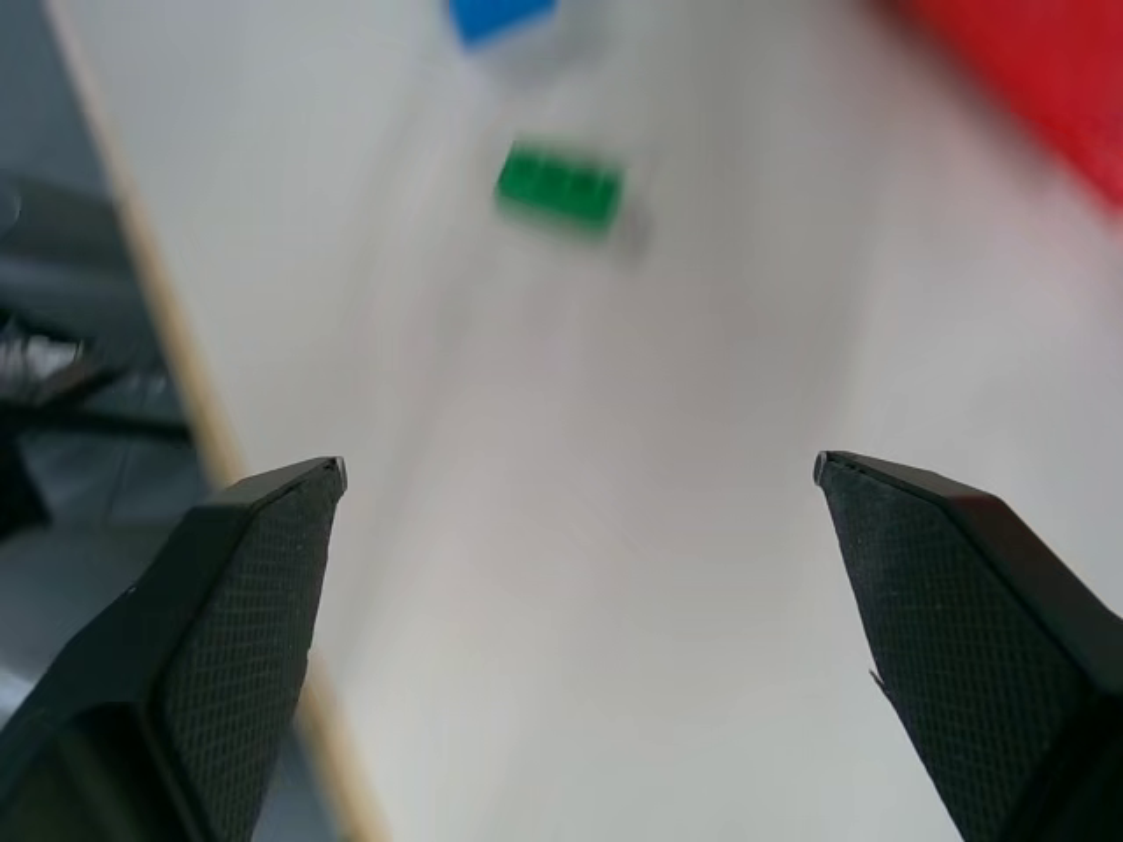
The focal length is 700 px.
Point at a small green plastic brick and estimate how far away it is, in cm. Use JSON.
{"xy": [558, 185], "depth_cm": 19.3}
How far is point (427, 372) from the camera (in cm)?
18.9
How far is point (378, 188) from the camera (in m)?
0.209
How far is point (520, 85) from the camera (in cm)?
21.5
